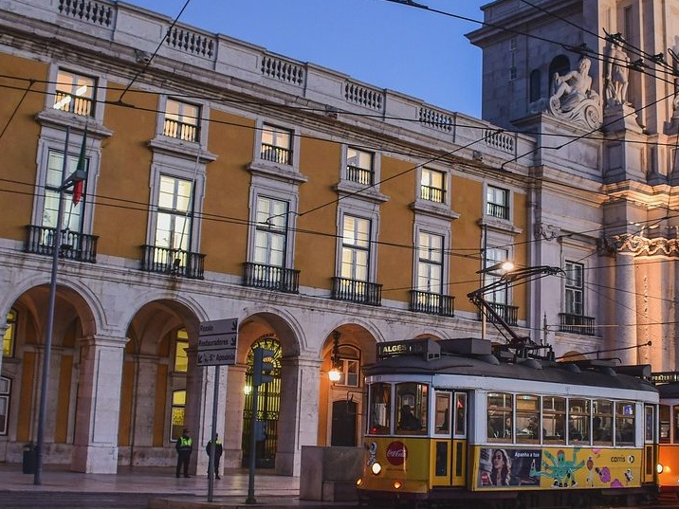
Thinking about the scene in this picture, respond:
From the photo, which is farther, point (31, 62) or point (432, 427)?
point (31, 62)

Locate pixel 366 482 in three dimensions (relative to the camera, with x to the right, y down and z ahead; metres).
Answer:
(0.47, 3.92, 18.88)

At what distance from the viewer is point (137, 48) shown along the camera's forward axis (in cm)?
2770

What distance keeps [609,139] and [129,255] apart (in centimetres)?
1945

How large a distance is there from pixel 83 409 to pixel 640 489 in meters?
13.3

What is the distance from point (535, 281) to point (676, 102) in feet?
31.8

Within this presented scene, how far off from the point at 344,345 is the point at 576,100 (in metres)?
12.4

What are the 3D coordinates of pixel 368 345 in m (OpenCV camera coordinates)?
(0.88, 2.76, 33.24)

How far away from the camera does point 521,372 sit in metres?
19.9

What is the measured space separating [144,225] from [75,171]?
300cm

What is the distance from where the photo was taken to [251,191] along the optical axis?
30.1m

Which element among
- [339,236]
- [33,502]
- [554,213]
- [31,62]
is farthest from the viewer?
[554,213]

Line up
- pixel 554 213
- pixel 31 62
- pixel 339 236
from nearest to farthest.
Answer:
pixel 31 62 < pixel 339 236 < pixel 554 213

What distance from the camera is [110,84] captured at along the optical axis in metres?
27.8

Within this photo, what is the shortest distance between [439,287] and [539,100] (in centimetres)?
953

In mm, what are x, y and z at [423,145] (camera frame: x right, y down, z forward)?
(2600, -3382, 33824)

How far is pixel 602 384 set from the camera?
21651mm

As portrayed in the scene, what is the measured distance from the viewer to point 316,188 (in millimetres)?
31399

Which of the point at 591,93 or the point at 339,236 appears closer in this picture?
the point at 339,236

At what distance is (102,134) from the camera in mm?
27445

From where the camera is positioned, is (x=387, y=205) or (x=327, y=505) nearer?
(x=327, y=505)

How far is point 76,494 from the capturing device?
2043 cm

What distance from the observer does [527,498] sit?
65.6ft
